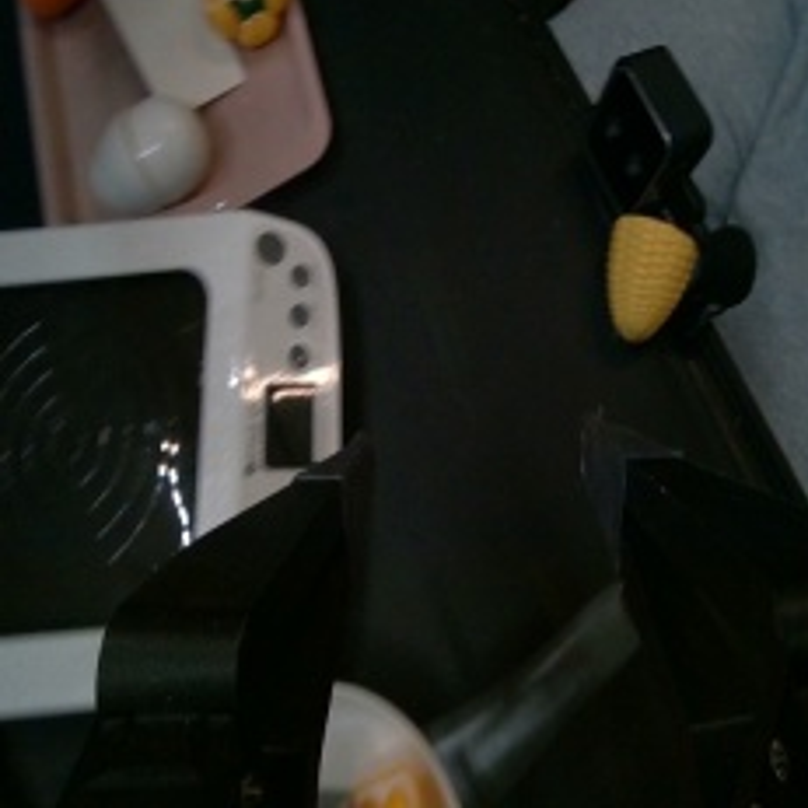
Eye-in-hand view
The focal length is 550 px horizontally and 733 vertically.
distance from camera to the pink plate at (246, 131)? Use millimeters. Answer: approx. 298 millimeters
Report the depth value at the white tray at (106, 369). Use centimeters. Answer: approx. 23.8 centimeters
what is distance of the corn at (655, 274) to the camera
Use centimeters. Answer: approx. 24.1 centimeters
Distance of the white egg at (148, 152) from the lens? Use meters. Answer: approx. 0.266 meters
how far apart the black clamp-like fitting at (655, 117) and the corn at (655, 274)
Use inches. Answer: approx. 2.1 inches
